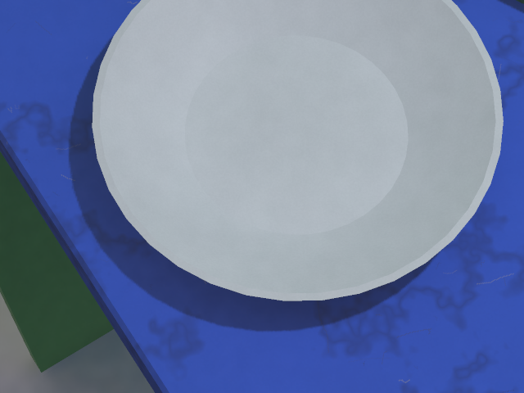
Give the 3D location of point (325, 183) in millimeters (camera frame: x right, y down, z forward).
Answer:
(26, -5, 564)

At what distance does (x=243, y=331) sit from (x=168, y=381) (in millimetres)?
35

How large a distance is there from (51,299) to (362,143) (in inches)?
26.67

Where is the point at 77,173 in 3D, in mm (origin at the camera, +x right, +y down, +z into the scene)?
(-75, -9, 570)

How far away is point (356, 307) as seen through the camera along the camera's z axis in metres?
0.55

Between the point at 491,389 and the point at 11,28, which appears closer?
the point at 491,389

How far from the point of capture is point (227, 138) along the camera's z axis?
1.878 ft

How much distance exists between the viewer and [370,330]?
0.54 meters

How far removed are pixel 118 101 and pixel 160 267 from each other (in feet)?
0.23

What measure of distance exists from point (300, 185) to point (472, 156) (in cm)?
7.0

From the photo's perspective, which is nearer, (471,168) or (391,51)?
(471,168)

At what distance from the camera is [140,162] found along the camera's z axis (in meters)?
0.56

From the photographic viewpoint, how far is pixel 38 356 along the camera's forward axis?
1293mm

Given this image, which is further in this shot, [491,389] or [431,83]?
[431,83]

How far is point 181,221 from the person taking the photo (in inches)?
21.50

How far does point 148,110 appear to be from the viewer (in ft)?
1.87

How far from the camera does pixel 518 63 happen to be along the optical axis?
0.59 meters
